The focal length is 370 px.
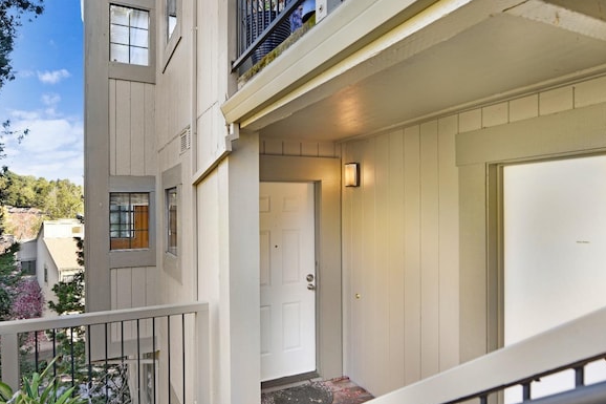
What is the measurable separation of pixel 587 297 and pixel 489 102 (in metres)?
1.11

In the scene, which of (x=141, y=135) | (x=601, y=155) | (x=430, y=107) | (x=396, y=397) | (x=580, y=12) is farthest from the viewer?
(x=141, y=135)

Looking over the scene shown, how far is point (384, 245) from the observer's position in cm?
302

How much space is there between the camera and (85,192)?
4.55 meters

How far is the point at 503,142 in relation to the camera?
2.08 metres

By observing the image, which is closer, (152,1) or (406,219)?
(406,219)

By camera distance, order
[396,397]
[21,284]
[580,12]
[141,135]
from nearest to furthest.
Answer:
[580,12]
[396,397]
[141,135]
[21,284]

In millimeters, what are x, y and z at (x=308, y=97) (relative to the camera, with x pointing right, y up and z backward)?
(24, 454, -1618)

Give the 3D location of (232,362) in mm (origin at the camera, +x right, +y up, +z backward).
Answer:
(-440, -996, -2275)

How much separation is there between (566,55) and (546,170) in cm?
71

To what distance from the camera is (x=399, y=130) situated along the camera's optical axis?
2845 mm

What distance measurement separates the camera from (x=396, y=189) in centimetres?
289

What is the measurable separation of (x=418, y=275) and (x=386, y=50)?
6.35ft

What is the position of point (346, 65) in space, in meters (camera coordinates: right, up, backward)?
(0.15, 0.48, -1.31)

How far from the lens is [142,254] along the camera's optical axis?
189 inches

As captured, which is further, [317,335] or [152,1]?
[152,1]

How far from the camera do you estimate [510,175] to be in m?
2.16

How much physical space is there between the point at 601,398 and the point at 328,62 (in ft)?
3.93

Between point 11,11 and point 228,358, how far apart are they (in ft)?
27.2

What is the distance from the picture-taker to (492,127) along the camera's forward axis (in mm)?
2158

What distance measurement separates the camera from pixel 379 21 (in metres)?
1.09

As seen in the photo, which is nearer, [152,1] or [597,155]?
[597,155]

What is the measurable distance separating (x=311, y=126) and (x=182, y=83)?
5.37 feet
